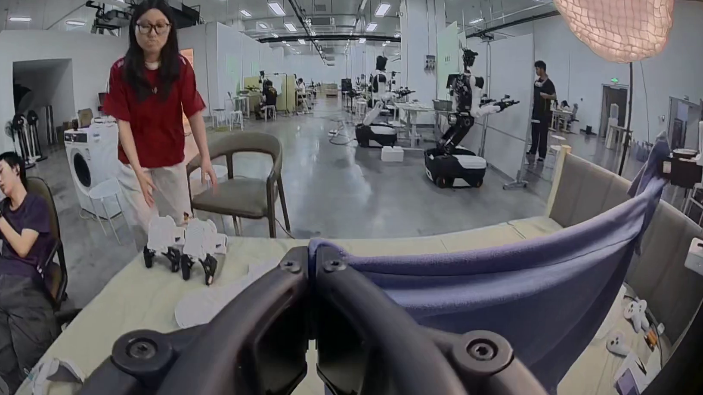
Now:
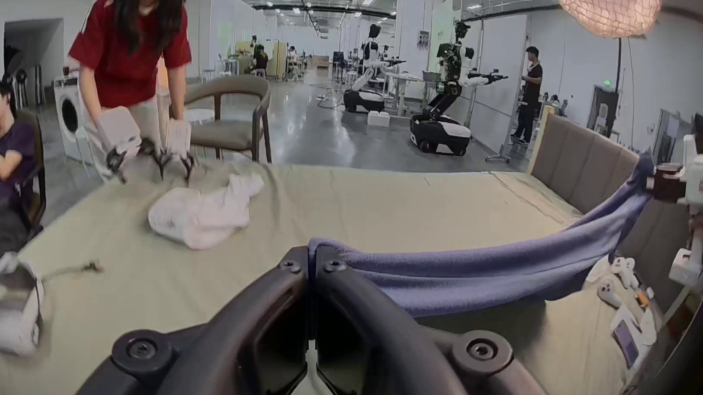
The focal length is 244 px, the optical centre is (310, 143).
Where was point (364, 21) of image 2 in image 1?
[369, 47]
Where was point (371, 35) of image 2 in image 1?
[378, 67]
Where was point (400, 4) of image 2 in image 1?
[403, 29]
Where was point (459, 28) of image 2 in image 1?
[467, 56]
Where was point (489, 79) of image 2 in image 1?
[500, 107]
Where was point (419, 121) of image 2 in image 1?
[434, 156]
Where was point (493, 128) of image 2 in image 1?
[508, 154]
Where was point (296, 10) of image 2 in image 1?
[301, 40]
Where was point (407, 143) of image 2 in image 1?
[423, 178]
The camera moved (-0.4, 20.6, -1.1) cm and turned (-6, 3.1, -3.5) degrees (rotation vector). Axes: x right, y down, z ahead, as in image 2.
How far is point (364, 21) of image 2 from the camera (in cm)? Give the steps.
Same point in image 1: (369, 47)
Lens distortion: too large to triangulate
Estimated depth ~ 681.9 cm
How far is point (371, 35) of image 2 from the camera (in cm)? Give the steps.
Same point in image 1: (378, 67)
Lens distortion: too large to triangulate
Estimated depth ~ 378.7 cm
